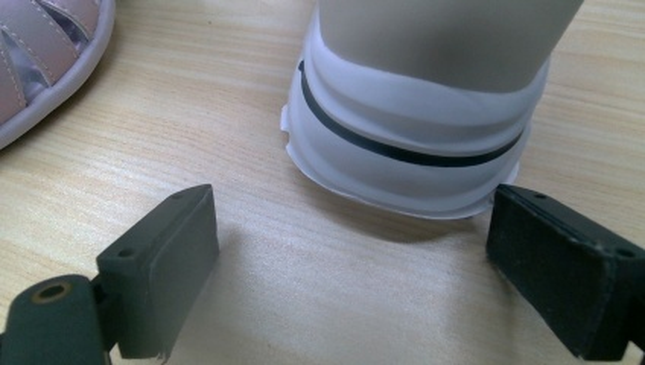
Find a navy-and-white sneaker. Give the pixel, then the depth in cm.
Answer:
[414,114], 8.0 cm

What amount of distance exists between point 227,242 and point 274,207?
19mm

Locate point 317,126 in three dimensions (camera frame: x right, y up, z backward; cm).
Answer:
(-0.1, 1.6, -9.6)

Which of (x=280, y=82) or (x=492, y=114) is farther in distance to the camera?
(x=280, y=82)

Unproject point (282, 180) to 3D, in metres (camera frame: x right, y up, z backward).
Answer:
(-0.014, 0.001, -0.116)

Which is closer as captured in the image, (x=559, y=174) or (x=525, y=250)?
(x=525, y=250)

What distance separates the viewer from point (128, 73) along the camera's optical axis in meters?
0.139

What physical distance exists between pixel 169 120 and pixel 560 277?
0.430 ft

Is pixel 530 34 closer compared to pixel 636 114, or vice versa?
pixel 530 34

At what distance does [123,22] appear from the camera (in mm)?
154

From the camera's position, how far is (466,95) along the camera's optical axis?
7.9 cm

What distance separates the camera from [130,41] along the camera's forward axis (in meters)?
0.148

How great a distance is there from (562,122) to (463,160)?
66 mm

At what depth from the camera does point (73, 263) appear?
0.337 ft

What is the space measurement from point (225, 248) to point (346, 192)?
0.042m

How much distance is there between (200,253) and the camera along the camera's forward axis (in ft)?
0.264

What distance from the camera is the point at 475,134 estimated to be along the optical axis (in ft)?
0.273

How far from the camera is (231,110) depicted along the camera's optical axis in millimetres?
130
